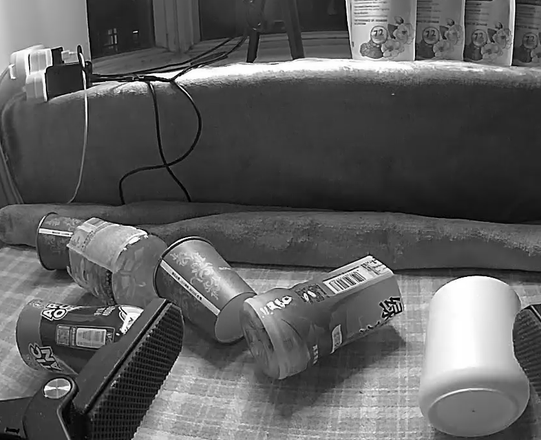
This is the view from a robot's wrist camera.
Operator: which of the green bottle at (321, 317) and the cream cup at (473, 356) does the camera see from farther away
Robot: green bottle
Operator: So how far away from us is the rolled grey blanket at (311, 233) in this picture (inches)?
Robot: 16
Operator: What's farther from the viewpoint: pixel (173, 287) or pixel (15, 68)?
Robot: pixel (15, 68)
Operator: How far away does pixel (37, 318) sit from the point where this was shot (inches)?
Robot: 11
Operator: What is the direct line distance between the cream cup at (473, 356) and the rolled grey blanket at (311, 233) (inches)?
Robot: 9
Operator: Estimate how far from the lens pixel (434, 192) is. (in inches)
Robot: 16
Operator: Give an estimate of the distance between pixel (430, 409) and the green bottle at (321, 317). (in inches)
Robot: 4
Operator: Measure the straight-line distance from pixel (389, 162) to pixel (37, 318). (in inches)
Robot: 14
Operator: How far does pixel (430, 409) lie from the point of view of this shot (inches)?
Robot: 8
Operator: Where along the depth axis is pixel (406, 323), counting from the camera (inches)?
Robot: 13
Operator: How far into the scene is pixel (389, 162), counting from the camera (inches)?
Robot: 15
